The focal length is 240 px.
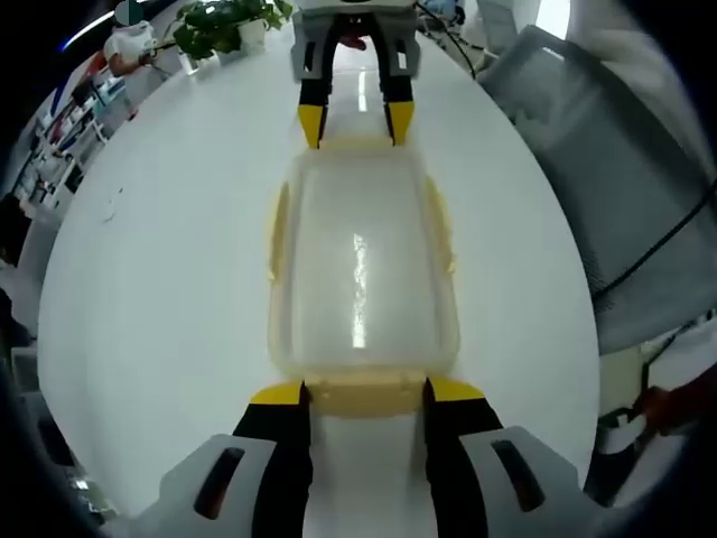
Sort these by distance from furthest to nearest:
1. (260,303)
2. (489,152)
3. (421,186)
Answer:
(489,152) > (421,186) > (260,303)

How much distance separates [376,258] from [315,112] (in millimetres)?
128

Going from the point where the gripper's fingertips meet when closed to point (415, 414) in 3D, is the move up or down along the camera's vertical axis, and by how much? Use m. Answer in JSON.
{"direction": "down", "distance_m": 0.033}

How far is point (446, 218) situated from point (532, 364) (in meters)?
0.125

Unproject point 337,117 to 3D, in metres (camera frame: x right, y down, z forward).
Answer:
(-0.030, -0.167, 0.222)

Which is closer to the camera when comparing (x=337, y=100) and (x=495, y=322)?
(x=495, y=322)

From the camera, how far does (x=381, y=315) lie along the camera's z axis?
14.2cm

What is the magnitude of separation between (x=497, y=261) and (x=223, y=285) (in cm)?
20.1

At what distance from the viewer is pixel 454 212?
0.557ft

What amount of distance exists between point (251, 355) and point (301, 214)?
10.5 centimetres

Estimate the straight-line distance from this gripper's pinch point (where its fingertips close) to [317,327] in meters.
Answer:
0.033

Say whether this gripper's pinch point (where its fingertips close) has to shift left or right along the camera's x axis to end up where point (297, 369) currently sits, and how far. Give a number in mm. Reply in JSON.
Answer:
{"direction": "left", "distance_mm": 37}

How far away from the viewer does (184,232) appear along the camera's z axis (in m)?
0.171

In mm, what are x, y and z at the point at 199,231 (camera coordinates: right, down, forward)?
(-144, -33, 171)

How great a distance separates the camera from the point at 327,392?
4.49 inches

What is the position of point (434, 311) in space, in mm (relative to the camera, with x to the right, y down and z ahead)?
(43, 26, 142)

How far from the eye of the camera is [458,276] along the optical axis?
0.151 meters

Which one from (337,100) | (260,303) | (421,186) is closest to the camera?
(260,303)

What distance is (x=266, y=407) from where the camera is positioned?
7.7 cm

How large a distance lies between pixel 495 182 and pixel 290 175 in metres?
0.182

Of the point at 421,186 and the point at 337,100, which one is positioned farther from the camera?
the point at 337,100

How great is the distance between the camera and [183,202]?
0.186 metres

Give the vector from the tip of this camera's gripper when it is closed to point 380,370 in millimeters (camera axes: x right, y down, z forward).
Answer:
(11, 6, 1)

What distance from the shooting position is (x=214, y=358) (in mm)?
132

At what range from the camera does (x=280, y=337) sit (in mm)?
136

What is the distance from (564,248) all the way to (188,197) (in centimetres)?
36.6
